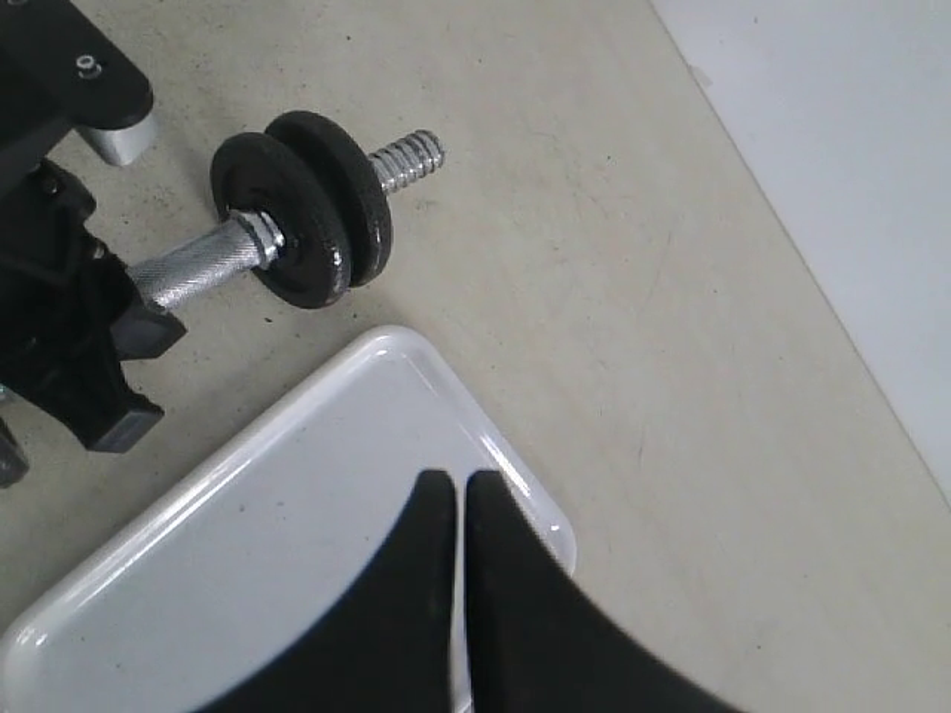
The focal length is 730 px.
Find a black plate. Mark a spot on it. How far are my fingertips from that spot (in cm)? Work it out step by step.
Where the fingertips would meet: pixel (469, 520), depth ≈ 12.0 cm
Black plate: pixel (354, 178), depth ≈ 29.1 cm
Ahead = object depth − fingertip depth = 29.1 − 12.0 = 17.1 cm
Right of the fingertips ≈ -4.6 cm
Down from the fingertips ≈ -9.0 cm
Distance = √(ahead² + right² + down²) = √(17.1² + (-4.6)² + (-9.0)²) = 19.9 cm
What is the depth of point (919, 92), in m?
0.434
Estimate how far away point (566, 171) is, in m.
0.494
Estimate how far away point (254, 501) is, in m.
0.382
